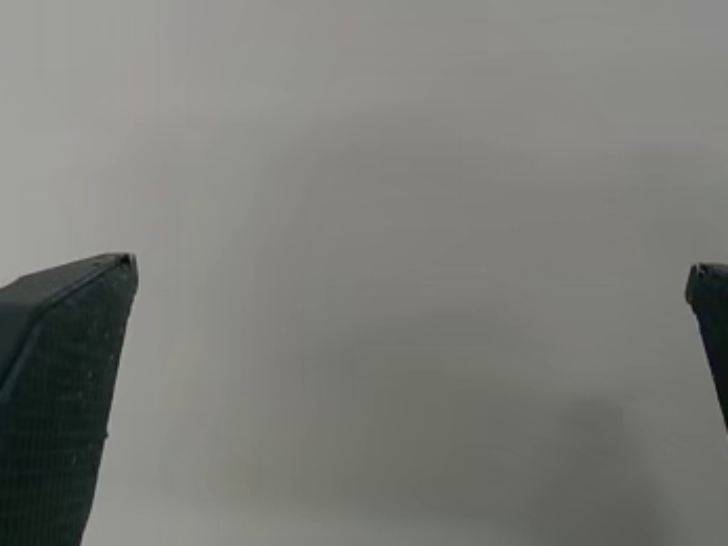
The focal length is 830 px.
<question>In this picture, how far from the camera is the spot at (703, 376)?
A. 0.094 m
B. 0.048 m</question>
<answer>A.</answer>
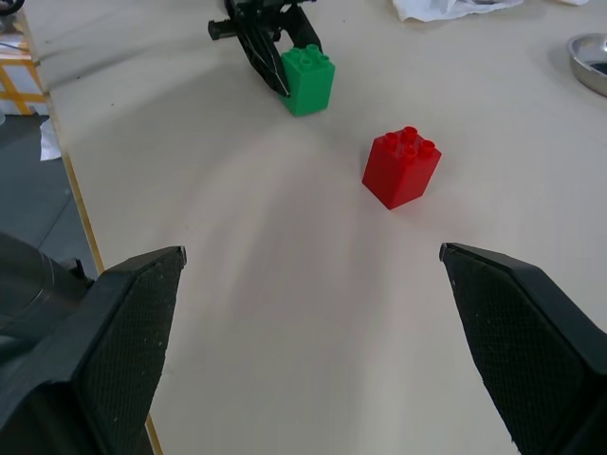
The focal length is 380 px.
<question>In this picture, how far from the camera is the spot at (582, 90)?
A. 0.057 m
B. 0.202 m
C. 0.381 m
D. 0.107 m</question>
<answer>C.</answer>
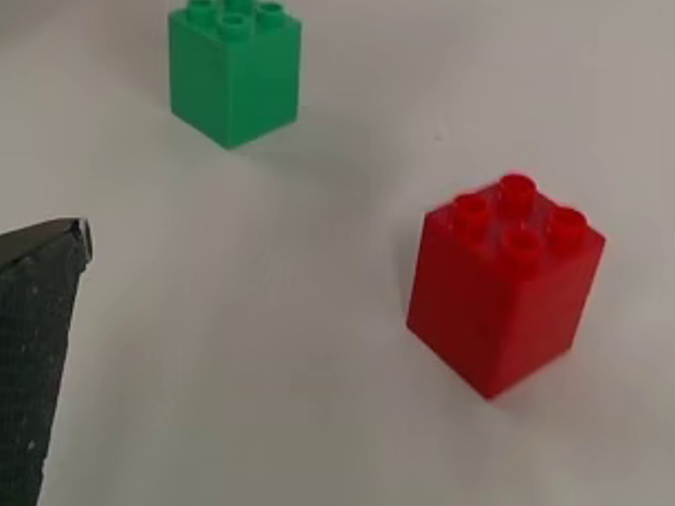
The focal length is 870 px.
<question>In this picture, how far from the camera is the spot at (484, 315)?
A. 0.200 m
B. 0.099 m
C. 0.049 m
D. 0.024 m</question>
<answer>A.</answer>
